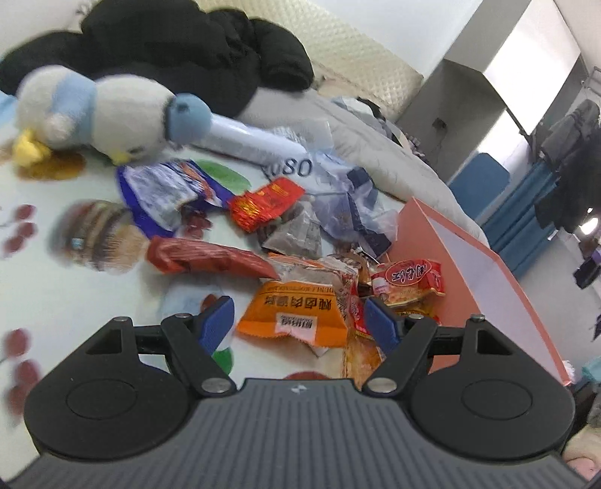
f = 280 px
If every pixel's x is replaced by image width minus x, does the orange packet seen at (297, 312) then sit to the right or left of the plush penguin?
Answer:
Left.
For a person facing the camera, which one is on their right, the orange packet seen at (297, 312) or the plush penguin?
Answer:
The plush penguin.
